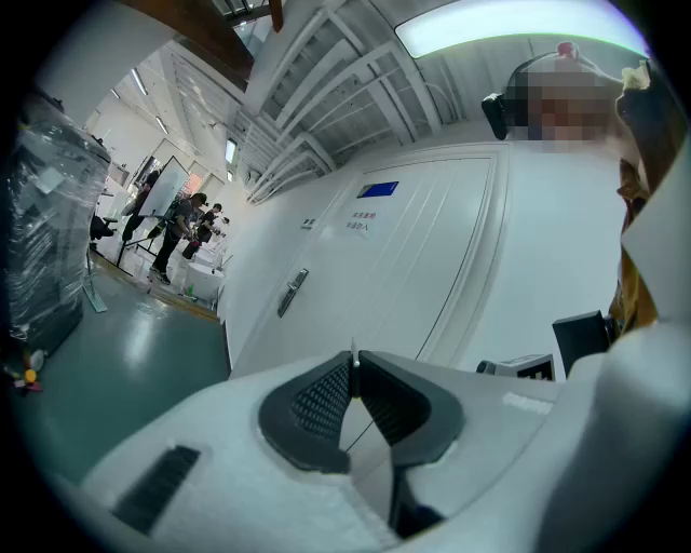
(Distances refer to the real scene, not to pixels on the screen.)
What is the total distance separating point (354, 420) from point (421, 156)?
4.423 feet

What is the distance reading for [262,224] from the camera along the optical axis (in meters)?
2.666

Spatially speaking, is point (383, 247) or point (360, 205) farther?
point (360, 205)

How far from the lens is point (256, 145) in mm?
2215

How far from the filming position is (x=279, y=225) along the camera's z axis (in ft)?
6.261

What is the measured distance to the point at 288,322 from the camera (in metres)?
0.893

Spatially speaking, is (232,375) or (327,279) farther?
(232,375)

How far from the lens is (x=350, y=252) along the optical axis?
83.9cm

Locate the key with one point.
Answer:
(352,358)

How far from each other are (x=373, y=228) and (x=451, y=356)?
657 millimetres

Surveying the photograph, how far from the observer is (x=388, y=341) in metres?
0.517

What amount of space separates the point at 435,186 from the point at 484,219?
314mm

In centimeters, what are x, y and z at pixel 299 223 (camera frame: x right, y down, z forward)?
(-46.6, -49.4, 148.2)

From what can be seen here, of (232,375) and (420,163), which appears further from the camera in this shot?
(232,375)

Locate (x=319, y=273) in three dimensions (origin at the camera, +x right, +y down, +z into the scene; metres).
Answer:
(-0.168, -0.005, 0.923)

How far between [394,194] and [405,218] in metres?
0.218

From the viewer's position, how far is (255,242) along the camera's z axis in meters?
2.394

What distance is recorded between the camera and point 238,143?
220.4 centimetres
